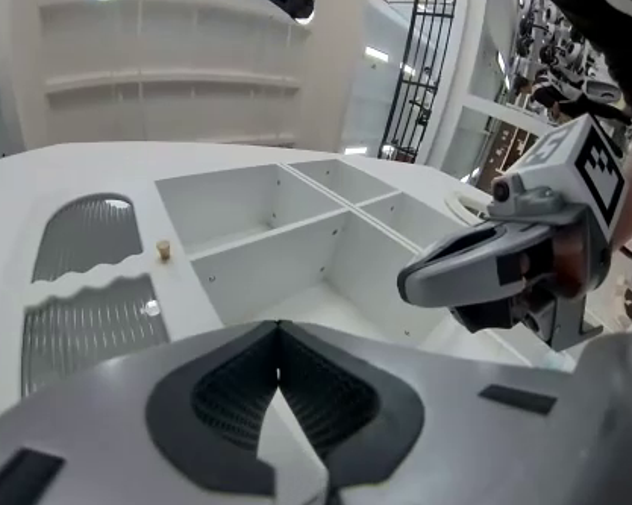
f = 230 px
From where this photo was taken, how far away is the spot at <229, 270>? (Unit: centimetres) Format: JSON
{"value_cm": 39.0}
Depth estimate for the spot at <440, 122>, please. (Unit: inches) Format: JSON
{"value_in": 131.5}
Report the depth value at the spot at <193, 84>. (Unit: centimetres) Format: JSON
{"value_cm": 308.3}
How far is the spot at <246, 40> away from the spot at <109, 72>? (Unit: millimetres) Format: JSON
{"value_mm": 2620}
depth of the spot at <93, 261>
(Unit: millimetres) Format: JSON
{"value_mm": 242}
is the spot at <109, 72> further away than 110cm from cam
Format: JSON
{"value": true}
